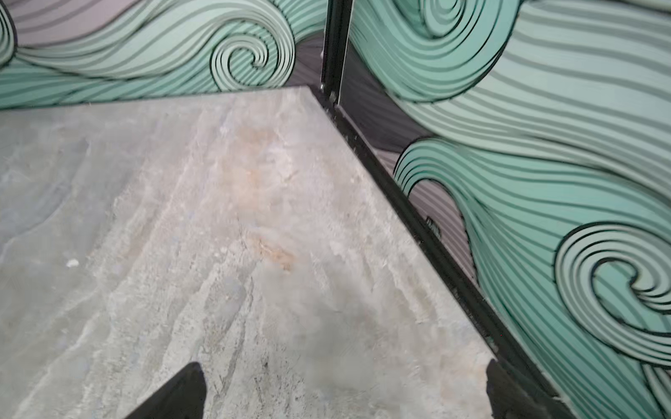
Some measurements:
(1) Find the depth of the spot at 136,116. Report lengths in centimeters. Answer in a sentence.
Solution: The range from the camera to the spot at 136,116 is 39.4 cm.
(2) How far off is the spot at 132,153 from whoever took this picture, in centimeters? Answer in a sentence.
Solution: The spot at 132,153 is at a depth of 34.7 cm.
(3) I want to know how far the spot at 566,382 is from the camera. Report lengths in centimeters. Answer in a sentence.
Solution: The spot at 566,382 is at a depth of 26.7 cm.
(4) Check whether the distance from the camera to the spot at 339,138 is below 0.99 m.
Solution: Yes
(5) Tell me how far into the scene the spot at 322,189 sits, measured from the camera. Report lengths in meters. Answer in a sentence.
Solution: Seen from the camera, the spot at 322,189 lies at a depth of 0.349 m.
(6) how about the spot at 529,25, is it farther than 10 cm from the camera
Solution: Yes
